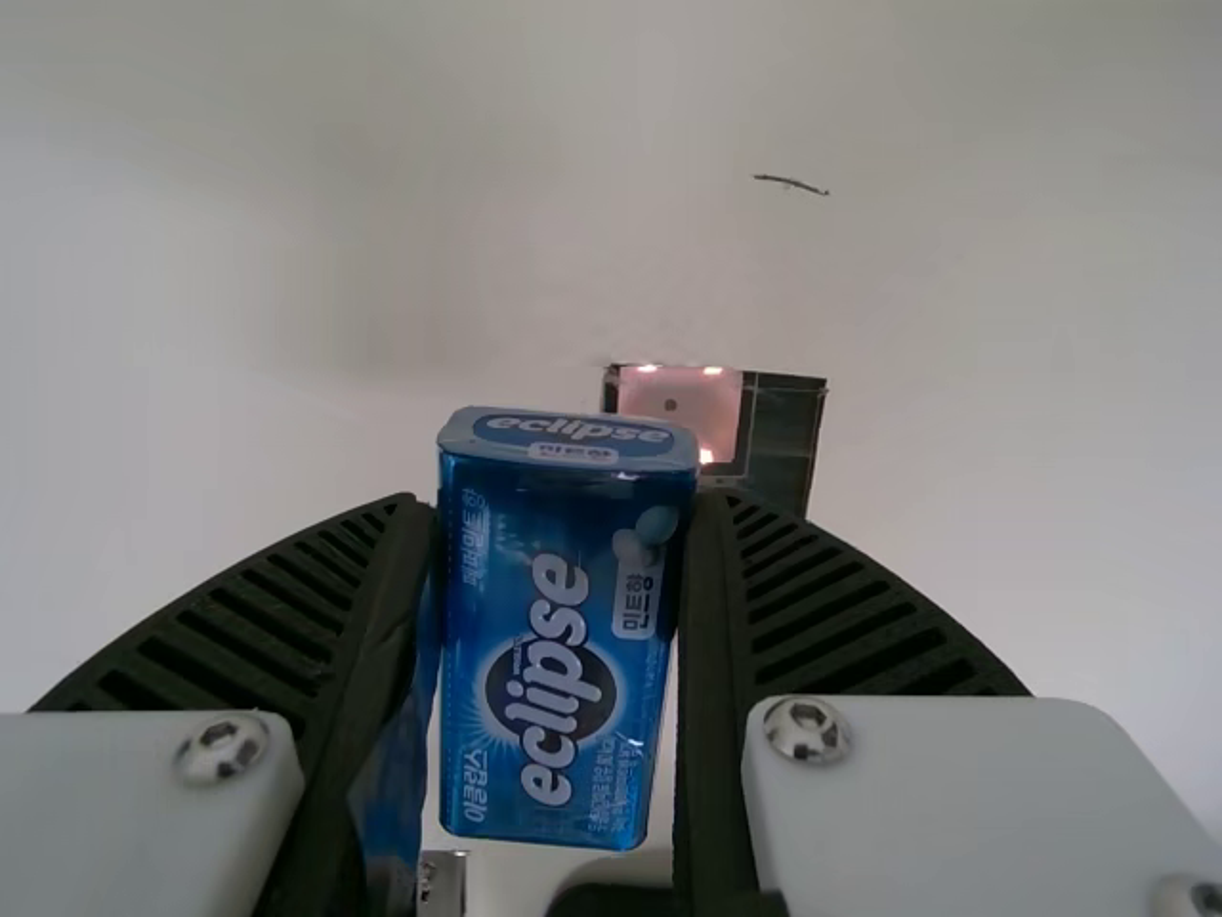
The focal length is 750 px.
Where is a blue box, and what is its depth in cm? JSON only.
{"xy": [562, 507], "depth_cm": 11.2}
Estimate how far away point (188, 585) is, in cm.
23.8
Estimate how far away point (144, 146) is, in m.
0.200
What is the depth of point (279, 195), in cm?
20.6
